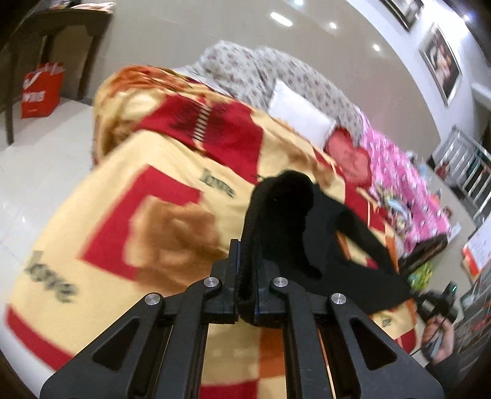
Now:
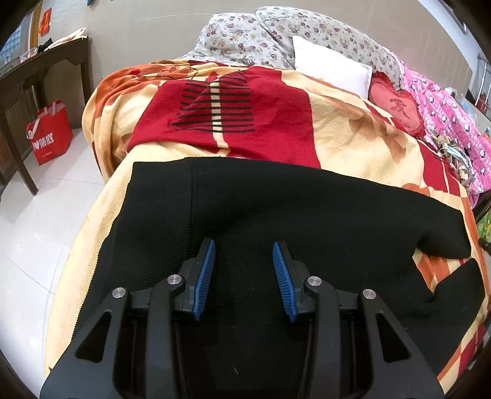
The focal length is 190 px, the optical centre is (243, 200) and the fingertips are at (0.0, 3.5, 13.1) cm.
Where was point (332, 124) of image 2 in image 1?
[274, 155]
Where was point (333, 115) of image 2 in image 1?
[276, 149]
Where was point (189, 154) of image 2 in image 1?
[179, 147]
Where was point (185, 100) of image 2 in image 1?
[182, 112]
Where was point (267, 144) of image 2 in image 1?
[227, 156]
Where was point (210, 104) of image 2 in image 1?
[197, 119]
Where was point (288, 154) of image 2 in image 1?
[237, 167]
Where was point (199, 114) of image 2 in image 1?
[188, 123]
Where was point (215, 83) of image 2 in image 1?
[204, 106]
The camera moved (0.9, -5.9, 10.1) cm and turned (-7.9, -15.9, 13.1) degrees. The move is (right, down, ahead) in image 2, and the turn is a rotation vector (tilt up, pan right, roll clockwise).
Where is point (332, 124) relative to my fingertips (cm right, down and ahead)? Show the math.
Match in image 1: (274, 155)
Lens distortion: too large to triangulate
Depth ≈ 22.5 cm
Right of the camera ≈ 12.3 cm
Down from the camera ≈ -10.5 cm
Offset = (right, down, depth) − fingertips = (12.3, -10.5, 22.5) − (0.0, 3.5, 13.1) = (12.3, -14.0, 9.4) cm
Would closing now pinch that exact spot? no
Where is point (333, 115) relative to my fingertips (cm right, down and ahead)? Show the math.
Match in image 1: (276, 149)
Lens distortion: too large to triangulate
Depth ≈ 22.2 cm
Right of the camera ≈ 12.5 cm
Down from the camera ≈ -11.9 cm
Offset = (right, down, depth) − fingertips = (12.5, -11.9, 22.2) − (0.0, 3.5, 13.1) = (12.5, -15.4, 9.1) cm
Would closing now pinch that exact spot? no
